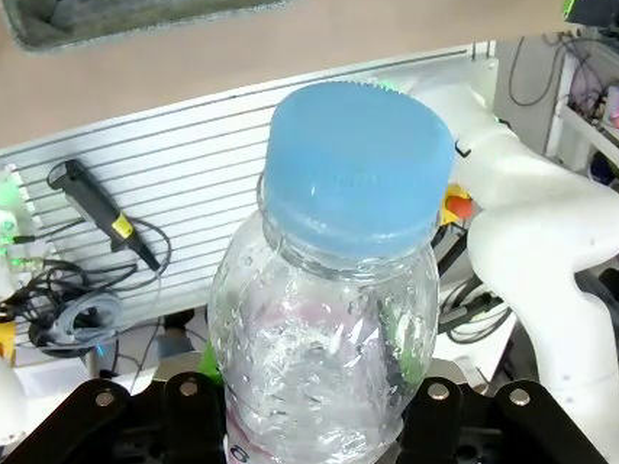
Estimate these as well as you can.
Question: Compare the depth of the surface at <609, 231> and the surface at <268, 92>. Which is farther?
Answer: surface at <268, 92>

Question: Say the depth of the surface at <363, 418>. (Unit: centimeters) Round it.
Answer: 10

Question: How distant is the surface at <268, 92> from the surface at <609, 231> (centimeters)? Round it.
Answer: 52

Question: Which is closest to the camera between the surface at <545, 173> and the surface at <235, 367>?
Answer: surface at <235, 367>

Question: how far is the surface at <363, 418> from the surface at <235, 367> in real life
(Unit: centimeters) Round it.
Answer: 3

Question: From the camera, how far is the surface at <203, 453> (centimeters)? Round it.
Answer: 9

